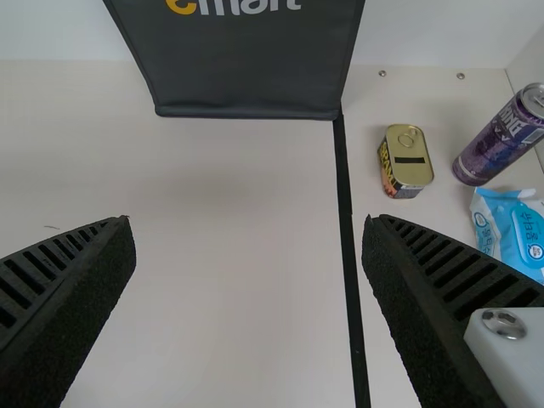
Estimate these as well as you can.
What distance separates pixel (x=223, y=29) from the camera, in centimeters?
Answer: 40.3 cm
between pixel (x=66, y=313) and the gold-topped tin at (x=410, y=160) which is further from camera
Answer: the gold-topped tin at (x=410, y=160)
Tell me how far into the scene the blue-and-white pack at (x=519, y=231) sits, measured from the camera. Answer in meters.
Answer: 0.405 m
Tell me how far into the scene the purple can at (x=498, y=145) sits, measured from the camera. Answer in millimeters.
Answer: 419 mm
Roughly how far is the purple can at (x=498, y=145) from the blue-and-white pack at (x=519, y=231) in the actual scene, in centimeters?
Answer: 11.0 cm
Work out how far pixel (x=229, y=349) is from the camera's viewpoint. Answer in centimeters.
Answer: 39.5 cm
